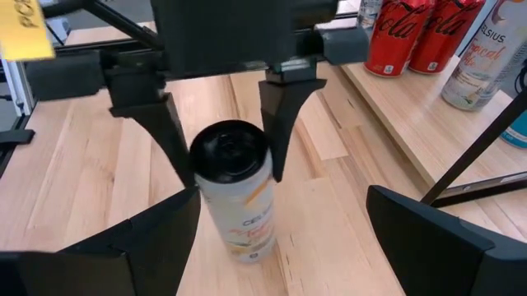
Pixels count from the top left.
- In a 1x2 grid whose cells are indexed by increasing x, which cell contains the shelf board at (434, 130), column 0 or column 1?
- Column 1
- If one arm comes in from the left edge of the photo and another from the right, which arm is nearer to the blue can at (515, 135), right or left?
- Right
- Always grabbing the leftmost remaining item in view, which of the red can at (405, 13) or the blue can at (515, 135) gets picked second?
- The blue can
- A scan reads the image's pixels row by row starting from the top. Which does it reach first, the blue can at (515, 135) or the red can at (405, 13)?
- The red can
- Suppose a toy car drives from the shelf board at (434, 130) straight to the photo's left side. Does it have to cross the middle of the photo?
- Yes
